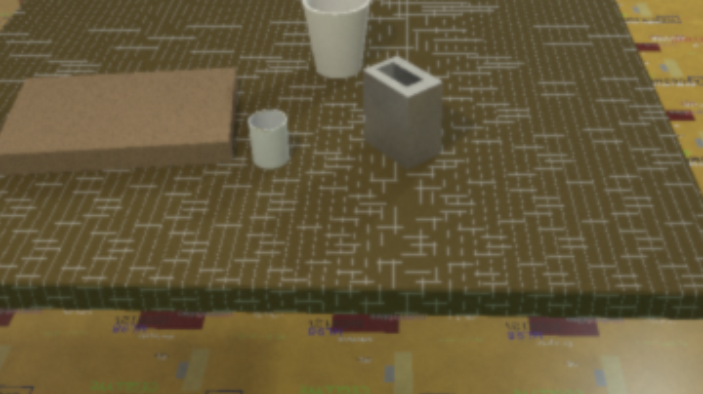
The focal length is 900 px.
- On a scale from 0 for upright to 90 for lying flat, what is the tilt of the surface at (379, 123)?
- 0 deg
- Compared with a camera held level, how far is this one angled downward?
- 37 deg
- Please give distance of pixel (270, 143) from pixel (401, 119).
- 12.2 cm
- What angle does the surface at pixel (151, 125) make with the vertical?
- 90 deg
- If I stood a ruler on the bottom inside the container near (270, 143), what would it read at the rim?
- 3.7 cm
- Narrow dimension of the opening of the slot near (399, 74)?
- 2.1 cm
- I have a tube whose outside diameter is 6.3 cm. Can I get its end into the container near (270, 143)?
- No
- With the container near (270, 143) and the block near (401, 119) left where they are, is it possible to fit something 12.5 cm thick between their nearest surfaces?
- No
